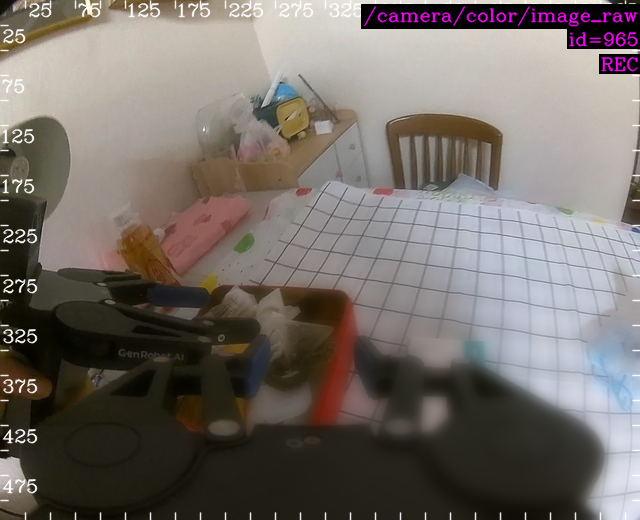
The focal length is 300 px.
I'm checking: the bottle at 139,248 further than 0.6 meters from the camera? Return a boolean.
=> false
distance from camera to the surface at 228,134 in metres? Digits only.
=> 0.757
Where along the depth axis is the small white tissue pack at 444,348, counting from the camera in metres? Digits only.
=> 0.282
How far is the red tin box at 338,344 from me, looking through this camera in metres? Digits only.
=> 0.273
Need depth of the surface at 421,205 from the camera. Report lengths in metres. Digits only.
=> 0.528
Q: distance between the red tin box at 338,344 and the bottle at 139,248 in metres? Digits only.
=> 0.333
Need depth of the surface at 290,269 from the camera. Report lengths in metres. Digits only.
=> 0.475
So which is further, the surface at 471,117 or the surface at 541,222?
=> surface at 471,117
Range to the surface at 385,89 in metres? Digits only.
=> 0.987
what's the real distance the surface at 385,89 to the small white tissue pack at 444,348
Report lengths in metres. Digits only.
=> 1.076
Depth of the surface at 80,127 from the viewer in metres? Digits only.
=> 0.480
